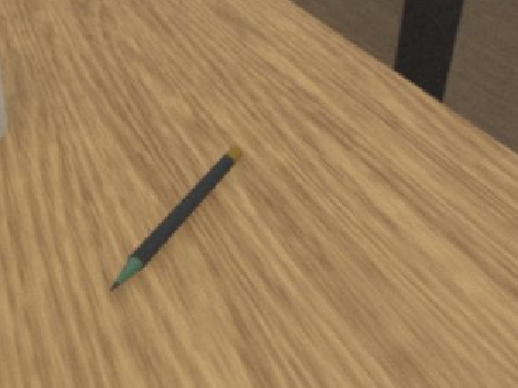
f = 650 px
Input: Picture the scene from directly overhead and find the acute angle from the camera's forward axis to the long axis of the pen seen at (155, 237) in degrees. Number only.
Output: 21
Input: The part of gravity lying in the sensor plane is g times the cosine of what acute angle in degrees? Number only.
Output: 33
